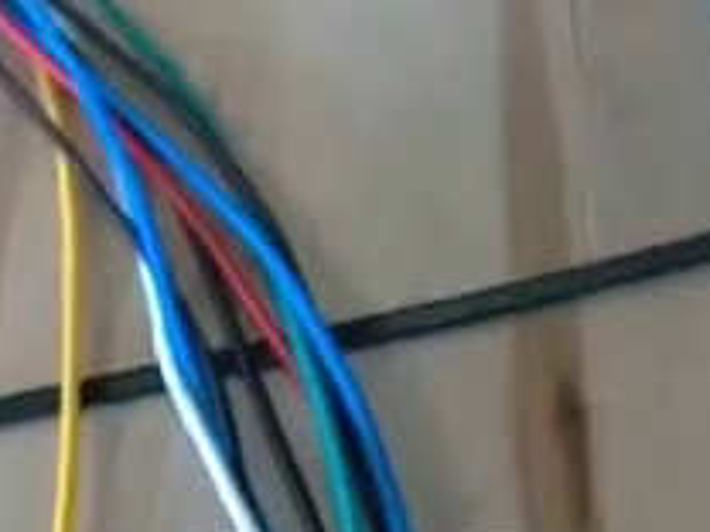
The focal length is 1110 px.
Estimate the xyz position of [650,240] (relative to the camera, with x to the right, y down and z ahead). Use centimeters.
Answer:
(4.3, -0.3, 17.1)

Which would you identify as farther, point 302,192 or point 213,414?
point 302,192

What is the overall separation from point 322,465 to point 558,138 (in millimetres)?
69

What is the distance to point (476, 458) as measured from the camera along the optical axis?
0.150 meters

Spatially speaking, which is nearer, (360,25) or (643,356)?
(643,356)

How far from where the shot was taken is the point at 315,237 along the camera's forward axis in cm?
17.5

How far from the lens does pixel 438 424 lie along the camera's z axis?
15.4 centimetres

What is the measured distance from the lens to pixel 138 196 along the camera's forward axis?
175 millimetres

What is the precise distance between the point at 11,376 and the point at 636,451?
90mm

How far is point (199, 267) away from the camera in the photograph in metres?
0.171

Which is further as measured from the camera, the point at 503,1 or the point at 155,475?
the point at 503,1

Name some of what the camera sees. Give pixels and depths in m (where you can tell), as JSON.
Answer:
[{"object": "zipties", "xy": [141, 393], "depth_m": 0.158}, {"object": "cables", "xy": [278, 431]}]

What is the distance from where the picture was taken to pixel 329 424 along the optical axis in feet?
0.494

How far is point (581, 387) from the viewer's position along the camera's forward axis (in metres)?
0.156

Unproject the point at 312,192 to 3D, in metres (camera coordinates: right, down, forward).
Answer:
(-0.007, -0.011, 0.180)

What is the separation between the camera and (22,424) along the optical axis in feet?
0.512

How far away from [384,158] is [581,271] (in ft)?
0.123

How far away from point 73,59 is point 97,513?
3.32 inches
